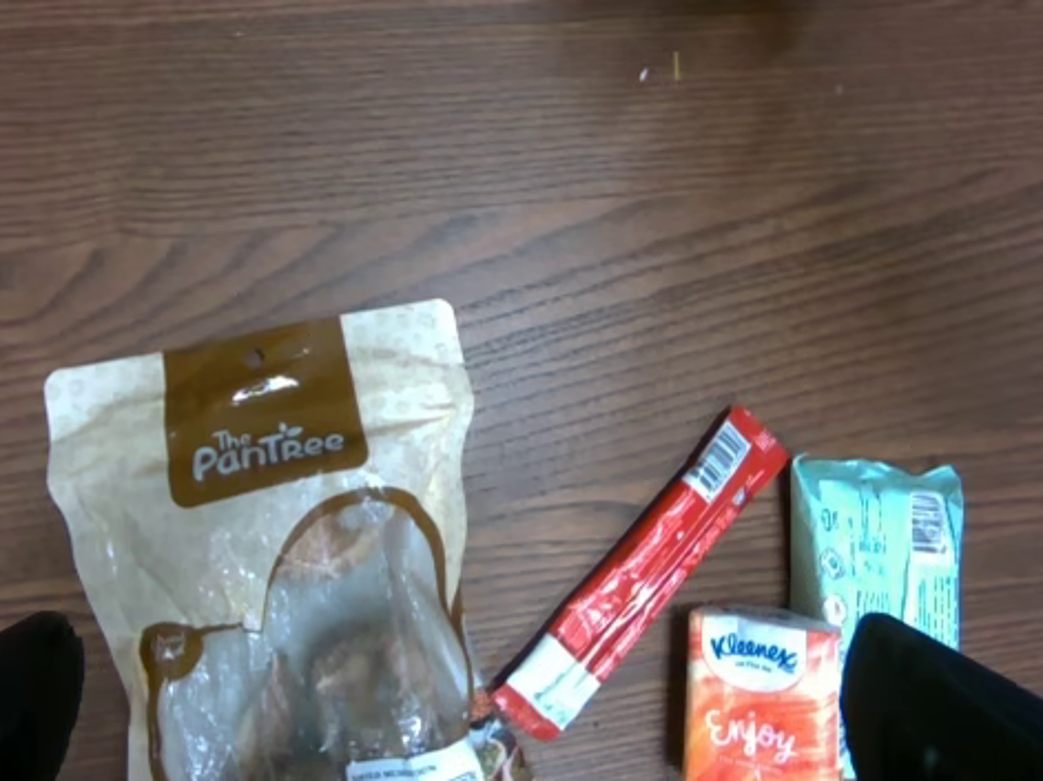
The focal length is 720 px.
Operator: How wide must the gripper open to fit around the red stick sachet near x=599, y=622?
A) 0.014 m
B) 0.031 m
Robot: B
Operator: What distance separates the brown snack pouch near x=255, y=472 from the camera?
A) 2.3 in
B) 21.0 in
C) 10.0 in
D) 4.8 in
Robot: C
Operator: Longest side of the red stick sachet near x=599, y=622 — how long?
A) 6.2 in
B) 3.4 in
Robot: A
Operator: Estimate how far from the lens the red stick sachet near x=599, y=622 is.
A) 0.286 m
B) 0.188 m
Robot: A
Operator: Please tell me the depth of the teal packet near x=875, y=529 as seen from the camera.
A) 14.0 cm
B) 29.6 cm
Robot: B
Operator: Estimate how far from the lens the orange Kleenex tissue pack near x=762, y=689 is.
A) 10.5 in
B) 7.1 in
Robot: A
